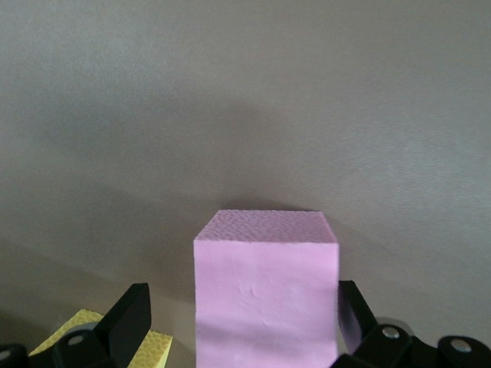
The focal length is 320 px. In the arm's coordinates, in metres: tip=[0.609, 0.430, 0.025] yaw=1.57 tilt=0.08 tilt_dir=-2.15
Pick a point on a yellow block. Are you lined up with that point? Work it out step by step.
Yellow block: pixel (152, 351)
Going straight down, the gripper lands at: (244, 287)
Offset right in the picture ≈ -0.055 m
Offset up in the picture ≈ -0.044 m
Picture right, in the arm's axes = (cos(yaw), sin(yaw)) = (cos(1.57), sin(1.57)) = (0.001, 1.000)
Picture up, in the arm's axes = (-sin(yaw), cos(yaw)) = (-1.000, 0.001)
Move = offset right × picture right + offset up × picture up = -0.055 × (0.001, 1.000) + (-0.044) × (-1.000, 0.001) = (0.044, -0.055) m
New position = tip + move = (0.609, 0.430) + (0.044, -0.055) = (0.653, 0.375) m
Distance to move = √(0.044² + (-0.055)²) = 0.070 m
Lined up (within 0.02 m)? 0.070 ≥ 0.02, so no
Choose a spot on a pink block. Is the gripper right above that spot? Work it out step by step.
Pink block: pixel (267, 263)
Going straight down, the gripper lands at: (244, 287)
Offset right in the picture ≈ 0.014 m
Offset up in the picture ≈ 0.024 m
Picture right, in the arm's axes = (cos(yaw), sin(yaw)) = (cos(1.57), sin(1.57)) = (0.001, 1.000)
Picture up, in the arm's axes = (-sin(yaw), cos(yaw)) = (-1.000, 0.001)
Move = offset right × picture right + offset up × picture up = 0.014 × (0.001, 1.000) + 0.024 × (-1.000, 0.001) = (-0.024, 0.014) m
New position = tip + move = (0.609, 0.430) + (-0.024, 0.014) = (0.585, 0.444) m
Distance to move = √((-0.024)² + 0.014²) = 0.028 m
Lined up (within 0.02 m)? 0.028 ≥ 0.02, so no
